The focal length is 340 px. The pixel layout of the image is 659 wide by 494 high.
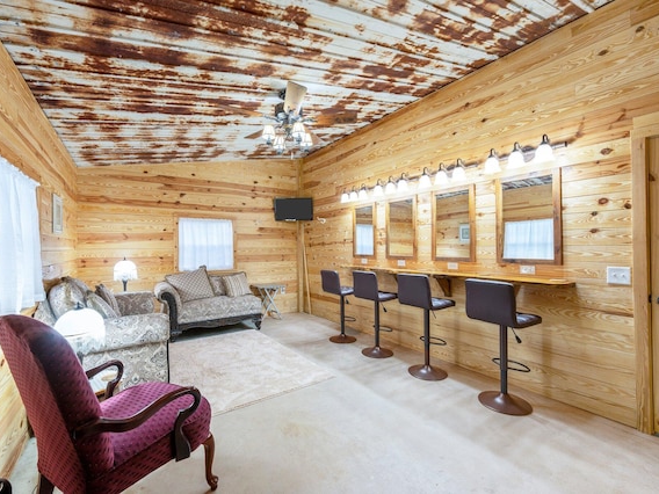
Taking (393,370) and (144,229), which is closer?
(393,370)

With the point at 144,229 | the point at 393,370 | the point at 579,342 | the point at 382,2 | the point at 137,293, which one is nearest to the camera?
the point at 382,2

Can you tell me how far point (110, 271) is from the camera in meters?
4.89

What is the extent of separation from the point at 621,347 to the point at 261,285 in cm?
476

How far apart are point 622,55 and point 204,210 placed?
210 inches

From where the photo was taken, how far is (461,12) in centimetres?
242

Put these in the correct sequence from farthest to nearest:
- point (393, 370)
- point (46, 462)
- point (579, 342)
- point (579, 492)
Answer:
point (393, 370)
point (579, 342)
point (579, 492)
point (46, 462)

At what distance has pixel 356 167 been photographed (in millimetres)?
5045

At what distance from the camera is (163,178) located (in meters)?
5.29

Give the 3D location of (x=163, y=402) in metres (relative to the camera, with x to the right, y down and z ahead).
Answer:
(-0.75, 0.70, 1.48)

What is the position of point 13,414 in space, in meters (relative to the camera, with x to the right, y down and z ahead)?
(-1.93, 1.02, 1.99)

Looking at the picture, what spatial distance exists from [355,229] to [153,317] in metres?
3.03

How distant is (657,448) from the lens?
7.19 feet

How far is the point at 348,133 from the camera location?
515 cm

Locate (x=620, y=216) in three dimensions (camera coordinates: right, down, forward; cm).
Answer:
(209, -22, 251)

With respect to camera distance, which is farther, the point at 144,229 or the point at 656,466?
the point at 144,229

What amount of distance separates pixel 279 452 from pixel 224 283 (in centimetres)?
371

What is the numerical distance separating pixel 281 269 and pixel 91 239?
3063 mm

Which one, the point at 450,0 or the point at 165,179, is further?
the point at 165,179

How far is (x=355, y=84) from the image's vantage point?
3357 millimetres

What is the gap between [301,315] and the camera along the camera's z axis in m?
6.09

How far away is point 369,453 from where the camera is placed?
2.11m

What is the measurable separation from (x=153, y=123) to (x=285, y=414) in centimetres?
318
